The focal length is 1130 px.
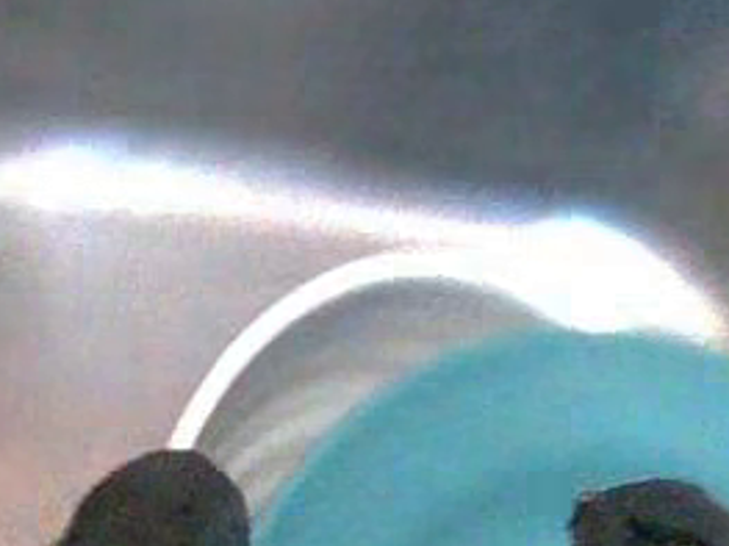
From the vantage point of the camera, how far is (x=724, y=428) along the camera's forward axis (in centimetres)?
25.7

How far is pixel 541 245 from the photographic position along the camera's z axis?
1.213 ft

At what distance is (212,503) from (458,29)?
0.831 feet

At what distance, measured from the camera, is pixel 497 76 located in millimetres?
335

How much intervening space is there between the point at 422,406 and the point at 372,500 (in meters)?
0.02

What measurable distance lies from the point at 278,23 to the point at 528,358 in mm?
132

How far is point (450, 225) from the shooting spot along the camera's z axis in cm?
36.0

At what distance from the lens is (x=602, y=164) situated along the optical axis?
0.36 m

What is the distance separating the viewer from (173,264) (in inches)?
12.67

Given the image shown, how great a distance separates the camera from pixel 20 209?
30.2cm

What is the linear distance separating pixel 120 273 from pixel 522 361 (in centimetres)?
13.4

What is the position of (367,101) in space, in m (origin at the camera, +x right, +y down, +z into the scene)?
(0.000, -0.049, 0.332)

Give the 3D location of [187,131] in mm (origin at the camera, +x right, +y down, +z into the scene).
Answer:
(-50, -39, 322)

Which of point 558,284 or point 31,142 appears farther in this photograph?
point 558,284

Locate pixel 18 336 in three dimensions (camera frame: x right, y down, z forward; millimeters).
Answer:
(-91, 17, 289)

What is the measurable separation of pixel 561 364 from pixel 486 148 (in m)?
0.13

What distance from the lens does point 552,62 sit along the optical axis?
0.34 m

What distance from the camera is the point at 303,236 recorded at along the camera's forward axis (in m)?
0.34
